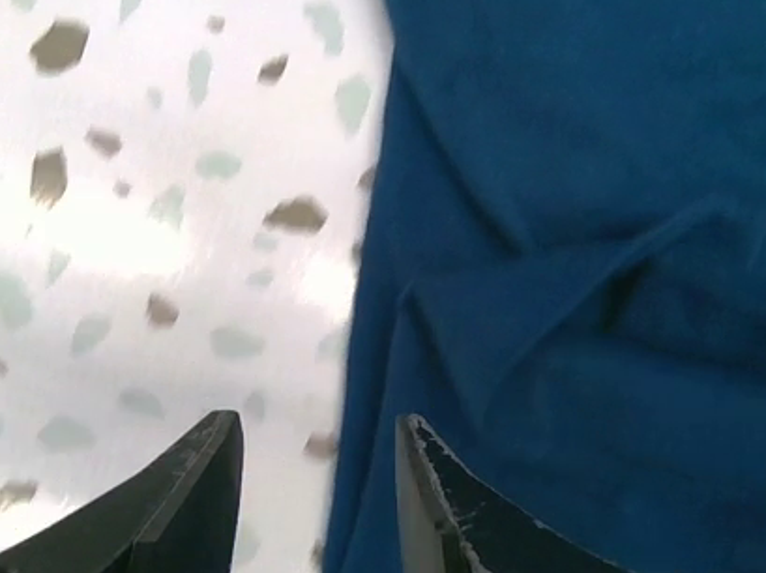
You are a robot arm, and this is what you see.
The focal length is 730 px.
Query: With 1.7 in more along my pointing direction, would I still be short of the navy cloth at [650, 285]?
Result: yes
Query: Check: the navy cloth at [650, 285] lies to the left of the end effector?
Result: no
